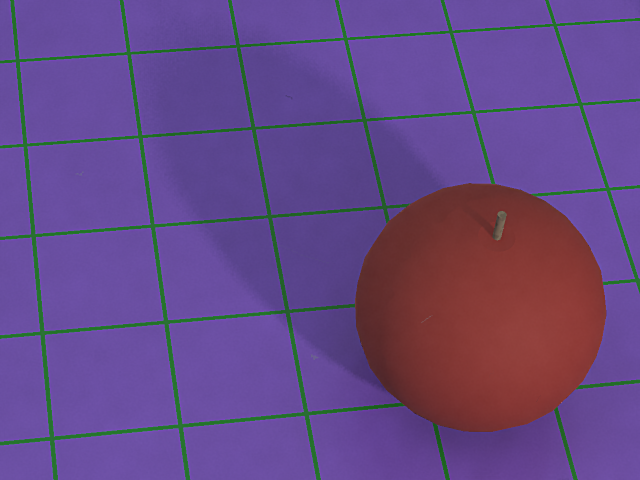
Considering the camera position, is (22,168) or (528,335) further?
(22,168)

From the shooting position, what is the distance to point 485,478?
0.576 metres

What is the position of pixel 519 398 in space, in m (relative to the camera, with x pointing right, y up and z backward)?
(0.057, -0.045, -0.546)

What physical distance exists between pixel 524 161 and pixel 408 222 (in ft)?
0.355

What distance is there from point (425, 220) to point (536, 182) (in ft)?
0.344

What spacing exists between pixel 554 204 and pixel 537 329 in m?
0.112

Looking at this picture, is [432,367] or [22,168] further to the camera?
[22,168]

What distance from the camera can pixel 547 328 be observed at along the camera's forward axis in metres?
0.540

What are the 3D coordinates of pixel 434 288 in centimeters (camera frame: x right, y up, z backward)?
(3.2, -1.4, -54.0)

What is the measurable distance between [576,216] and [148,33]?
164 mm

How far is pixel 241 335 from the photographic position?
1.972 feet

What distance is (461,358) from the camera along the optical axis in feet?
1.767

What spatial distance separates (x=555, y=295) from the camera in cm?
54.1

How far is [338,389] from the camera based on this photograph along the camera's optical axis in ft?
1.940

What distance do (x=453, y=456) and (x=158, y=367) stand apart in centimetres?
9.4

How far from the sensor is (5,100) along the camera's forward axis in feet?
2.143

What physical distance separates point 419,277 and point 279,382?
0.235 feet

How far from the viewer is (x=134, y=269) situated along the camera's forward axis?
61.4cm

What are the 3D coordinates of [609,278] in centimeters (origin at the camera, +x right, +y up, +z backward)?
(9.4, -1.3, -62.6)

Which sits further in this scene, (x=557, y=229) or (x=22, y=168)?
(x=22, y=168)

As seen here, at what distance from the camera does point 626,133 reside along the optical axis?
66.5 cm
